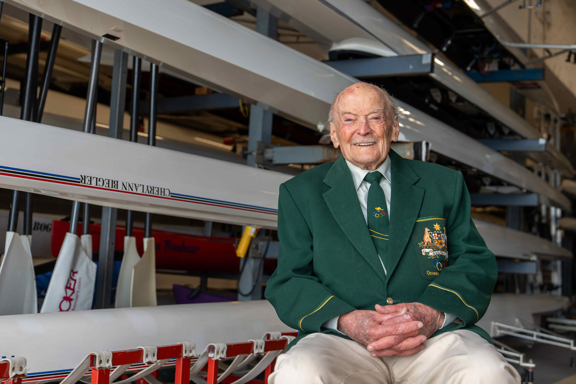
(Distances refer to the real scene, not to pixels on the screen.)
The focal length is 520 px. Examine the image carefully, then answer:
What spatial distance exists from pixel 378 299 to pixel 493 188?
453 centimetres

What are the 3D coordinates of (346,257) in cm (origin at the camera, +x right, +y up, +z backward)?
(16, -18, -141)

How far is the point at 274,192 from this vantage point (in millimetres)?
2887

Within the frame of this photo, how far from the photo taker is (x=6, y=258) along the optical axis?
2150mm

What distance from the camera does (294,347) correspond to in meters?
1.27

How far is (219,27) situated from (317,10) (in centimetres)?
71

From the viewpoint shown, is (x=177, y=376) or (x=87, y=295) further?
(x=87, y=295)

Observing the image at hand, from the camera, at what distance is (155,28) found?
2.18 metres

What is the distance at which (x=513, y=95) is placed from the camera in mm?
6047

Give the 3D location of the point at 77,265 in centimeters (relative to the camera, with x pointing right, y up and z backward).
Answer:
(-100, -35, -244)

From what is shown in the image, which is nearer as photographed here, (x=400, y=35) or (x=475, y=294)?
(x=475, y=294)

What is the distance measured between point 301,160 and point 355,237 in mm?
1768

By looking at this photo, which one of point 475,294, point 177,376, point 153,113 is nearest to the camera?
point 475,294

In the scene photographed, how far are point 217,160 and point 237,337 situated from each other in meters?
0.89

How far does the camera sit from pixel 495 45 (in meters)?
4.50

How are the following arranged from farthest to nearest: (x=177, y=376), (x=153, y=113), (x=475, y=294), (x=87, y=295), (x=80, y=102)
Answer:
(x=80, y=102), (x=153, y=113), (x=87, y=295), (x=177, y=376), (x=475, y=294)

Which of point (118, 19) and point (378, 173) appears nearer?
point (378, 173)

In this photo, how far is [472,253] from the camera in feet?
4.71

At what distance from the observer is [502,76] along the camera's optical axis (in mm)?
4684

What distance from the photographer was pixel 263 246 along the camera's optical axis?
336 centimetres

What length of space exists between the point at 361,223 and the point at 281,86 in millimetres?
1429

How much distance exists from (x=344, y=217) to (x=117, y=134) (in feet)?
5.47

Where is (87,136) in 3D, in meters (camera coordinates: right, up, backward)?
(-0.82, 0.23, -2.10)
